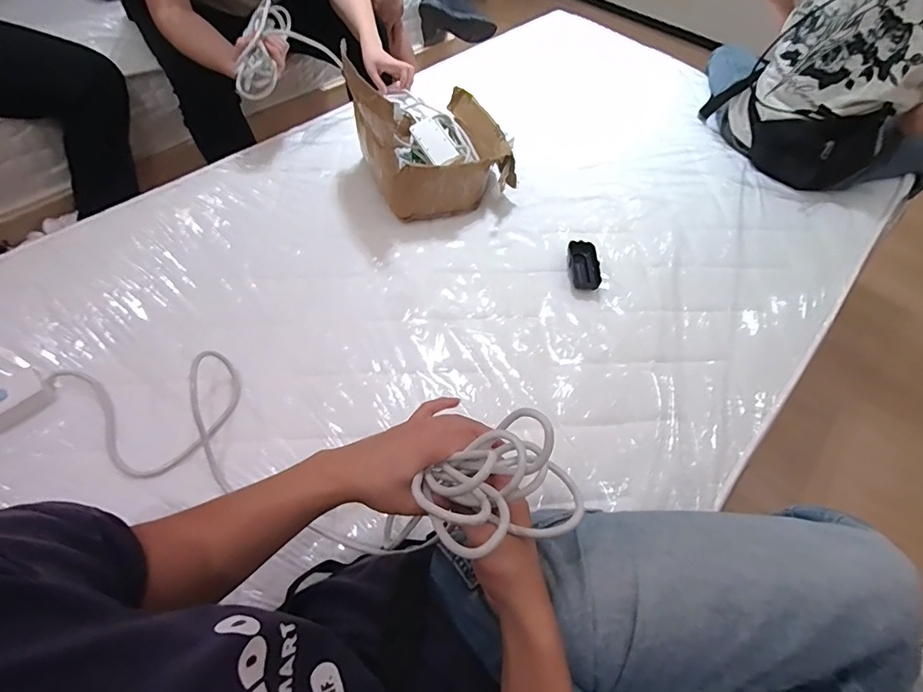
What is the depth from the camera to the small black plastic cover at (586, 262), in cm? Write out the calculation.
Edge pixels: (581, 240), (587, 290)
Actual size across the line of sight ≈ 9.4 cm
Size in pixels = √((587 − 581)² + (290 − 240)²) = 50 px
Focal length ≈ 470 px
Depth = focal length × actual size ÷ size in pixels = 470 × 9.4 ÷ 50 = 88.4 cm
